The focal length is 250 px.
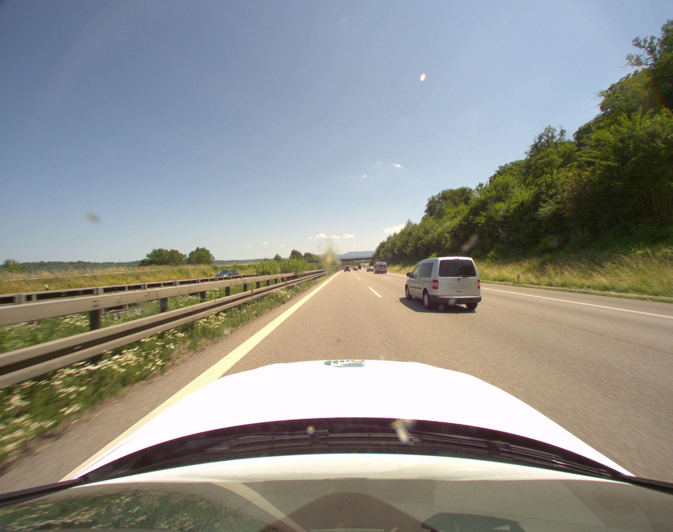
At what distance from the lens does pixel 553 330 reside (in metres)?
5.76

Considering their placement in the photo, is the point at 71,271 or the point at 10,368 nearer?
the point at 10,368

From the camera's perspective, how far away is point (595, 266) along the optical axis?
16.7m

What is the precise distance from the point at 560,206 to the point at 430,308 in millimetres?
24469

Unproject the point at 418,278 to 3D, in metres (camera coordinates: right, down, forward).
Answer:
(3.06, 0.55, 9.93)

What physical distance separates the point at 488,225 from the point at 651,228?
21136 millimetres

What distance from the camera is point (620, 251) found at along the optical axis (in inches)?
652

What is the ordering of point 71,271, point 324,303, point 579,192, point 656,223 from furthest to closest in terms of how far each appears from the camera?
point 71,271
point 579,192
point 656,223
point 324,303

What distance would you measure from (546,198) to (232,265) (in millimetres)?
60903

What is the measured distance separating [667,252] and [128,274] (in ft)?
159

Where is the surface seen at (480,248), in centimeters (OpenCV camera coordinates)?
(2095, -240, 3795)

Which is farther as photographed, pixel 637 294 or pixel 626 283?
pixel 626 283

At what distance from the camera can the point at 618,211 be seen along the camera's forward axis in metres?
20.3

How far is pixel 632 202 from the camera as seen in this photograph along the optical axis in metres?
20.1

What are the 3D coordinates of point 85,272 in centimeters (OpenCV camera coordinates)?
(-2708, 87, 2671)

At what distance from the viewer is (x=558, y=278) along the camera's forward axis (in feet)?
59.3

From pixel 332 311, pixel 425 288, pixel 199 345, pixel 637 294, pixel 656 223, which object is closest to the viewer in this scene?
pixel 199 345

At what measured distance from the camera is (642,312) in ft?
25.9

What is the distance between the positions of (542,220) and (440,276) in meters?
27.6

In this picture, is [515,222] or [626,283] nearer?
[626,283]

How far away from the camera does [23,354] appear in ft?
8.01

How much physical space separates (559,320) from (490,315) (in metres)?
1.65

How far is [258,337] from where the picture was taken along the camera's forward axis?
17.6 ft
